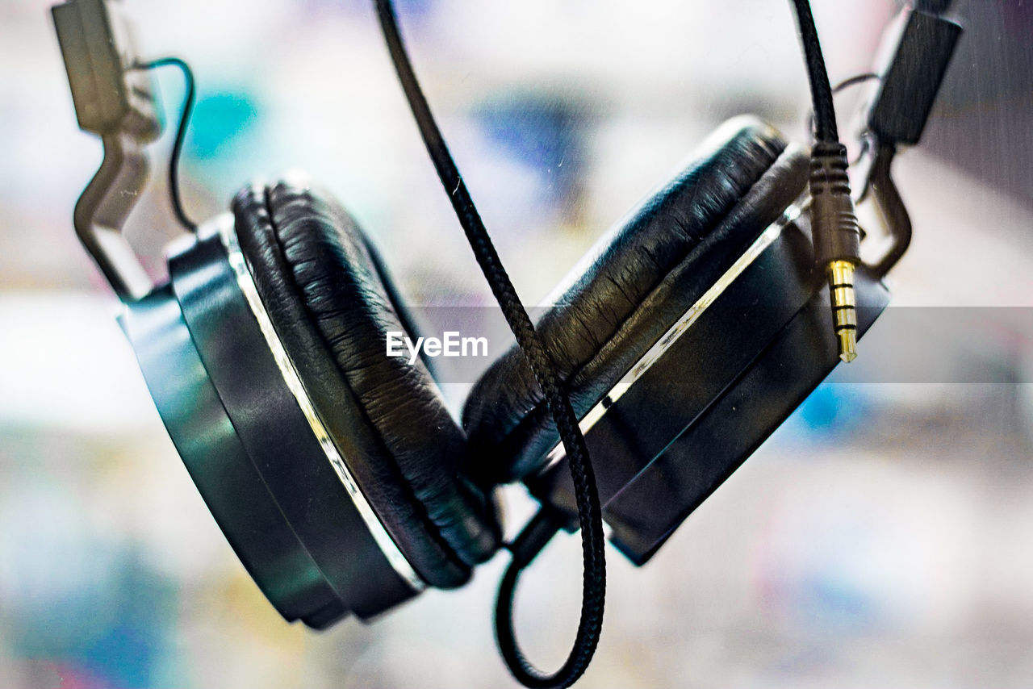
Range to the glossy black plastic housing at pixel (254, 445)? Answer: 15.0 cm.
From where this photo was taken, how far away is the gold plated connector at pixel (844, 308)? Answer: It's 14.4 cm away.
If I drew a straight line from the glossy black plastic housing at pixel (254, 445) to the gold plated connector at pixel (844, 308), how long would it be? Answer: Just about 8.7 cm.
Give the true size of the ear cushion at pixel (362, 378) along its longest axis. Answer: around 6.6 cm
